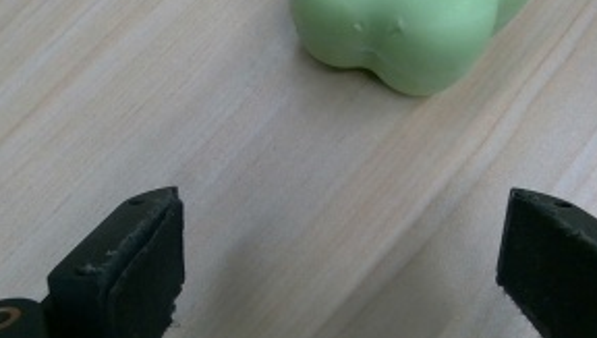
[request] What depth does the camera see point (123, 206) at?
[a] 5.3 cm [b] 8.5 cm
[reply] [b]
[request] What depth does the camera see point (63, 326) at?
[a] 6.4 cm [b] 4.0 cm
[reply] [a]
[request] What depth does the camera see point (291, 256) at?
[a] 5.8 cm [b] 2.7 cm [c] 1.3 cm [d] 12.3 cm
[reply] [d]
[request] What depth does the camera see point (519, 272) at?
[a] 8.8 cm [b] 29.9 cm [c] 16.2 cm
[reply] [a]
